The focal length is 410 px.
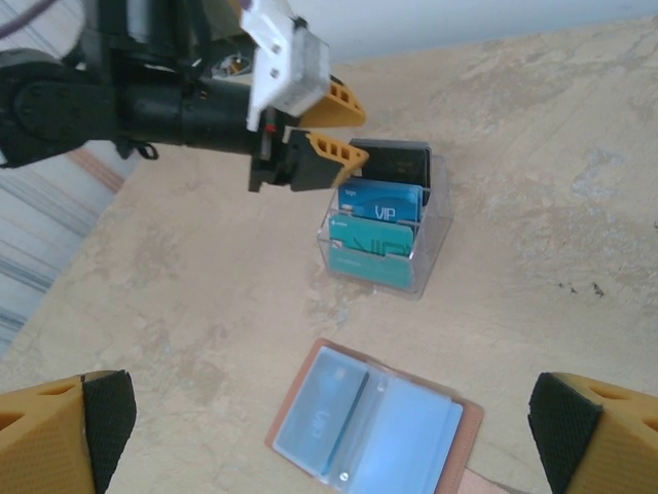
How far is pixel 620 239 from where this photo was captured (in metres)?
0.322

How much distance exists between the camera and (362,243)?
0.386 m

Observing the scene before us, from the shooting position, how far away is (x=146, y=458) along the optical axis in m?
0.408

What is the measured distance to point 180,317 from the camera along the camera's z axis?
49.4cm

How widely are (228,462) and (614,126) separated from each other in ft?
1.557

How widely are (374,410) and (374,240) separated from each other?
0.480 ft

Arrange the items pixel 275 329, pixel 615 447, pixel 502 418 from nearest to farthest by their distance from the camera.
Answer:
pixel 615 447
pixel 502 418
pixel 275 329

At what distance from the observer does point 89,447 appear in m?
0.080

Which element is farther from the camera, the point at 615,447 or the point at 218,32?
the point at 218,32

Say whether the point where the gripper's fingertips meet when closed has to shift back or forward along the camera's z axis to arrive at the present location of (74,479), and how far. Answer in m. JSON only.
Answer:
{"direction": "back", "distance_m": 0.018}

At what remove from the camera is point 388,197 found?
0.376 m

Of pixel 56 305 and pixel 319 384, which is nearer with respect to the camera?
pixel 319 384

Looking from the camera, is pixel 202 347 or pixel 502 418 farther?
pixel 202 347

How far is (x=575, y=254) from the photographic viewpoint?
331mm

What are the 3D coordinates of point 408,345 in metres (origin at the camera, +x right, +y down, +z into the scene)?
(0.071, 0.088, 0.352)

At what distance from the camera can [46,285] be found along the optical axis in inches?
28.35

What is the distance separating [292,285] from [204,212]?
221mm

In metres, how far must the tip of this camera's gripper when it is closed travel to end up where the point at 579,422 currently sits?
0.051

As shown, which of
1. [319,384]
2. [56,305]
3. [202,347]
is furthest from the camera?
[56,305]

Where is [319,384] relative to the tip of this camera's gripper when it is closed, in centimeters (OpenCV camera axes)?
(-0.7, 9.0, 26.4)

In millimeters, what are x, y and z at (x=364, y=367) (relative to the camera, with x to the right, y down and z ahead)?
(33, 106, 348)

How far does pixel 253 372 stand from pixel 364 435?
0.452ft

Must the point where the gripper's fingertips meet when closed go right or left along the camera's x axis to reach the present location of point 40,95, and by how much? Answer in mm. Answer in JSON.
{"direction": "left", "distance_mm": 176}

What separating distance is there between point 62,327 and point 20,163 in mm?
423

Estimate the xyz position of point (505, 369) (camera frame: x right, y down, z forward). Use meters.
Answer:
(0.137, 0.096, 0.309)

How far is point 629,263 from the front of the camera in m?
0.309

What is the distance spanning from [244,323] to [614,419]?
0.406 meters
